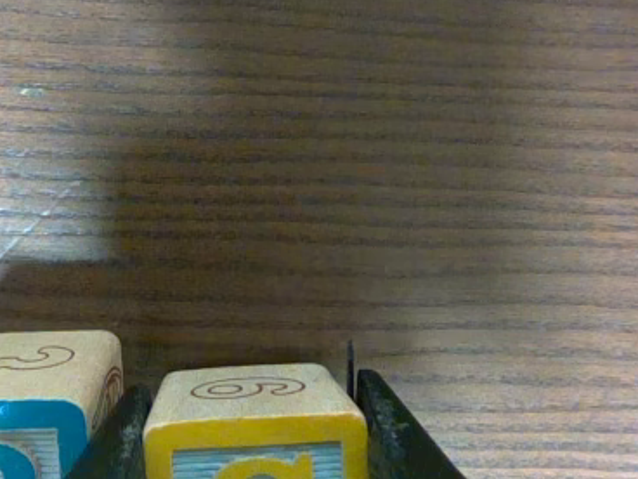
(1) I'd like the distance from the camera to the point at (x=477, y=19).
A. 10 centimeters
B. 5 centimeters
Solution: A
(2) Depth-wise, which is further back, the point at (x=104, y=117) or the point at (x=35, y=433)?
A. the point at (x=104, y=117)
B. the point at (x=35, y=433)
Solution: A
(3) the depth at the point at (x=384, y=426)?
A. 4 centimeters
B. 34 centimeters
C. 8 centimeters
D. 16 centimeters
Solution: C
